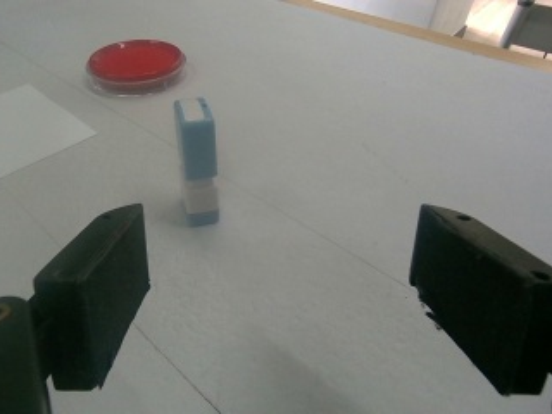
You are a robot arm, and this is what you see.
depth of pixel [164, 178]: 21.6 cm.
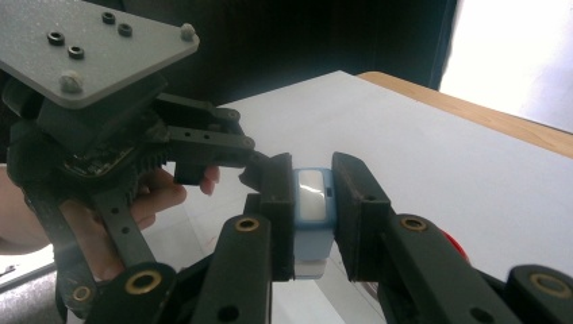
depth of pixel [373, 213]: 7.2 cm.
